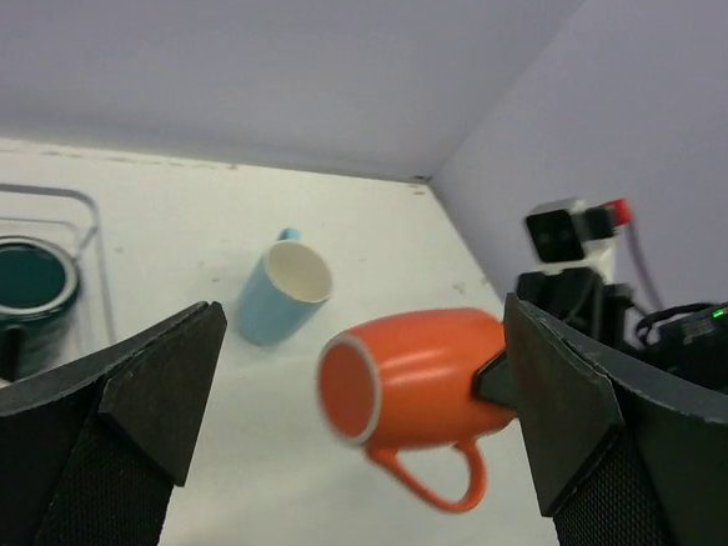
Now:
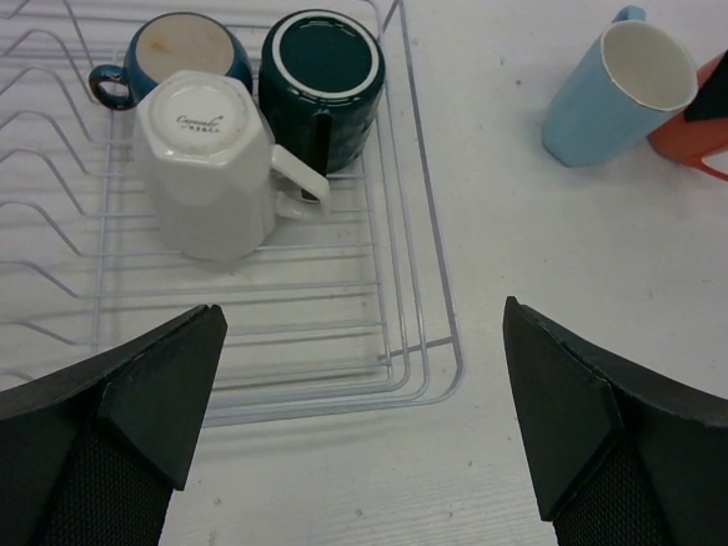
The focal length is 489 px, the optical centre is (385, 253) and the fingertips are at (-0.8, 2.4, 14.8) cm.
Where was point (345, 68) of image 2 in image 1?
[39, 286]
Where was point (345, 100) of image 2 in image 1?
[39, 314]
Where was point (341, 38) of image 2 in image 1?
[36, 260]
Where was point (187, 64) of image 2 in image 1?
out of view
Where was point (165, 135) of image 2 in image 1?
out of view
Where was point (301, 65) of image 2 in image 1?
out of view
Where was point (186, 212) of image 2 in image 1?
out of view
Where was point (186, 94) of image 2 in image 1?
out of view
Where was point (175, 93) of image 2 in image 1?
out of view
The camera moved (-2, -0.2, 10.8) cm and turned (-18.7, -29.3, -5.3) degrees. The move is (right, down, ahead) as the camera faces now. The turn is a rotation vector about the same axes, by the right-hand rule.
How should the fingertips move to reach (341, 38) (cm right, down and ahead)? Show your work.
Same point in image 1: (36, 260)
Lens distortion: small
With the camera's turn undone = (36, 260) rotated by (18.7, 29.3, 5.3) degrees = (332, 89)
Parallax in y = 89 − 38 = 51 px
Pixels from centre = 89 − 253 = -164 px
Depth = (focal length × move down − pixels from centre × move ahead) / parallax = (489 × (-0.2) − (-164) × 10.8) / 51 = (-97.8 − (-1771.2)) / 51 = 1673.4 / 51 = 32.8 cm
Right of the camera = (x − centre x) × depth / focal length = (341 − 385) × 32.8 / 489 = -3.0 cm
Down from the camera = (y − centre y) × depth / focal length = (38 − 253) × 32.8 / 489 = -14.4 cm
From the fingertips = (right, down, depth) − fingertips = (-3.0, -14.4, 32.8) − (-0.8, 2.4, 14.8) = (-2.2, -16.8, 18.0) cm
Between the fingers? no
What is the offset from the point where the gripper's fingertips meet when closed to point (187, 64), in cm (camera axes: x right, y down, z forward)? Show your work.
Same point in image 1: out of view, so can't triangulate
Depth by eye ≈ 31.1 cm
Right of the camera ≈ -12.7 cm
Down from the camera ≈ -12.2 cm
From the fingertips = (right, down, depth) − fingertips = (-12.7, -12.2, 31.1) − (-0.8, 2.4, 14.8) = (-11.9, -14.6, 16.3) cm
Between the fingers? no
